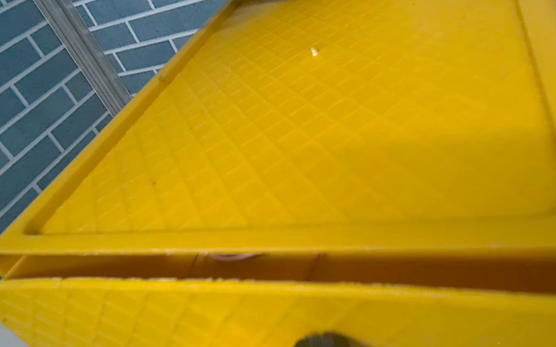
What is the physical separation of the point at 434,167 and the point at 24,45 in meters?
0.702

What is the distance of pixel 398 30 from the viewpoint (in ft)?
0.529

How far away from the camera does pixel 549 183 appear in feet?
0.278

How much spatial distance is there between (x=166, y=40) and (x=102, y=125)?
0.203 metres

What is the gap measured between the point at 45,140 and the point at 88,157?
570mm

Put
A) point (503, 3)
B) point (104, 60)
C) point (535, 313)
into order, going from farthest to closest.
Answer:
1. point (104, 60)
2. point (503, 3)
3. point (535, 313)

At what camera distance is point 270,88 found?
0.543 feet

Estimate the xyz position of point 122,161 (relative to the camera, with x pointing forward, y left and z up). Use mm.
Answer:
(167, 59, 5)

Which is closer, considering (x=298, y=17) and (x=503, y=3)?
(x=503, y=3)

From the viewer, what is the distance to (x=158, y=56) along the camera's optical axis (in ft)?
2.205

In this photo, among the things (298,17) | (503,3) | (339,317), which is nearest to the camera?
(339,317)

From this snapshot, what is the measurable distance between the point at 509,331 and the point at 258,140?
0.090 m

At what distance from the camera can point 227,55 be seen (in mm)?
206

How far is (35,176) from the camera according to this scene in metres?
0.660

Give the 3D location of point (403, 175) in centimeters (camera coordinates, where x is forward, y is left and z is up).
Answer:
(10.4, -3.2, 0.0)

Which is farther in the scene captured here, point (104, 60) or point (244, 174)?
point (104, 60)

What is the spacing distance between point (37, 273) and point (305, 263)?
9.4 cm

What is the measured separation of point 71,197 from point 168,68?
0.079 meters

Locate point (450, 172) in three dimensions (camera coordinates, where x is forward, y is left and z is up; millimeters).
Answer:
(99, -42, 1)

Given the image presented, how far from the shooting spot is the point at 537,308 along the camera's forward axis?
0.225 feet

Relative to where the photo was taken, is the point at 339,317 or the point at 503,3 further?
the point at 503,3

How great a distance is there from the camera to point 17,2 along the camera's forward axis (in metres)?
0.629

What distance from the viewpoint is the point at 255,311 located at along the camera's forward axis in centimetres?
9.9
